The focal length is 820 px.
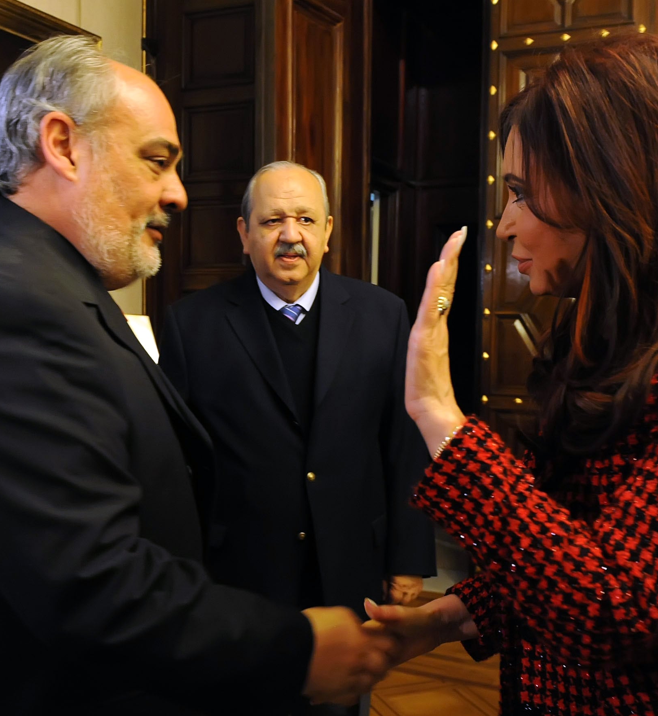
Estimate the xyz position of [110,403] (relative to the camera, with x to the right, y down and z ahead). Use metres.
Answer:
(-0.33, 0.07, 1.25)

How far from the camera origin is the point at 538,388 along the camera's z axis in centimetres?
136

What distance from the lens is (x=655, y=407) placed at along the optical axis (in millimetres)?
1088

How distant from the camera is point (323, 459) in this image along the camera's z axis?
100 inches

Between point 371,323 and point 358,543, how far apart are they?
2.41 ft

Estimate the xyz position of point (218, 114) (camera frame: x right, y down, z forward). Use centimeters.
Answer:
(-62, -138, 468)

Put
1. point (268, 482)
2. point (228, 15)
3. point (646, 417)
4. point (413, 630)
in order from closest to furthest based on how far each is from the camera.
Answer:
point (646, 417), point (413, 630), point (268, 482), point (228, 15)

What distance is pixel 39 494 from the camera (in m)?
1.12

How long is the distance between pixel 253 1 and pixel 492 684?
3720 millimetres

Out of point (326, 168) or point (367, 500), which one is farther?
point (326, 168)

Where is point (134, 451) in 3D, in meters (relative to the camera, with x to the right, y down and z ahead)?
(-0.32, 0.15, 1.34)

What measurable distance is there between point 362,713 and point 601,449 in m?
1.82

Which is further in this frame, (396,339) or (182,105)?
(182,105)

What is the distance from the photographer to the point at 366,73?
5.28m

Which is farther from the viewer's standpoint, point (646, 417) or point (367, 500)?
point (367, 500)

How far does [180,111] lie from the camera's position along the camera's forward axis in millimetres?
4749

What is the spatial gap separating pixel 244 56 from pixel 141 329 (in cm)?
218

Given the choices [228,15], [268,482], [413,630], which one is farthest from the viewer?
[228,15]

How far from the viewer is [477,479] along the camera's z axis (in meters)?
1.12

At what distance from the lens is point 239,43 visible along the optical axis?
4.61 meters

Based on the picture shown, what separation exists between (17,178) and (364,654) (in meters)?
1.07

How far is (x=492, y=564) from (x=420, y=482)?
158 mm

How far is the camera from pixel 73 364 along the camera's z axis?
1202mm
